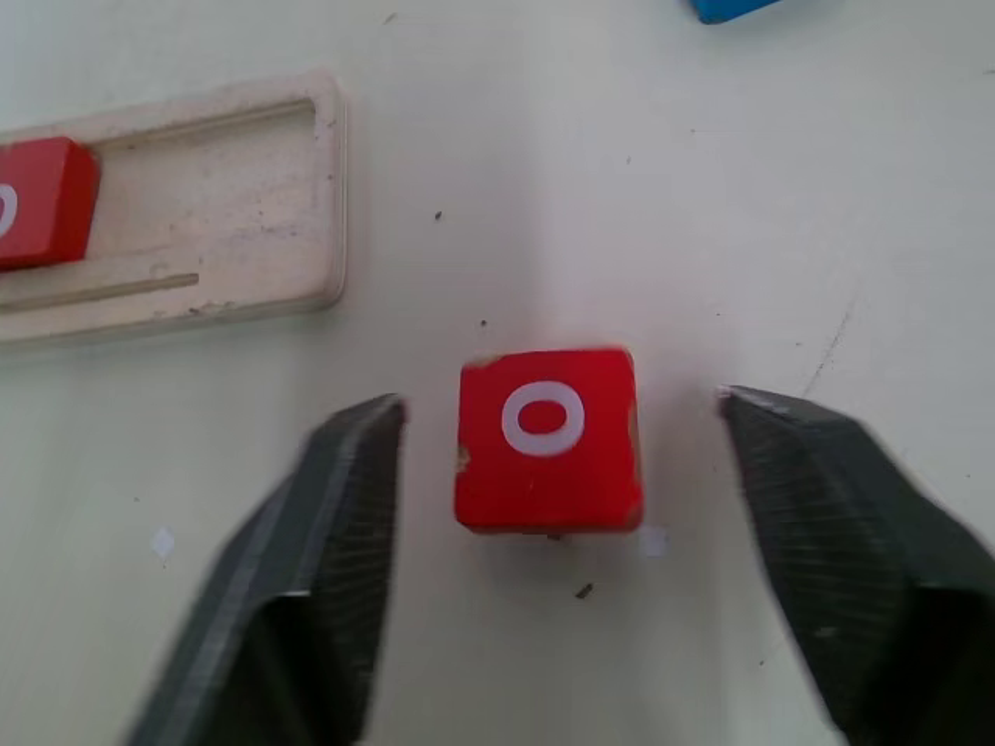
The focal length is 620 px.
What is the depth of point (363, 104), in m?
0.143
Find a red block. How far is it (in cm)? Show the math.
Location: (548, 418)
Endpoints: (542, 351), (550, 533)
Size in pixels = sqrt((550 - 542)**2 + (533 - 351)**2) = 182 px
Physical size ~ 3.1 cm
Depth = focal length * physical size / size in pixels = 620 * 3.1 / 182 = 10.6 cm
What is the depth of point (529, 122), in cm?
13.6
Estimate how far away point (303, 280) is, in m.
0.131
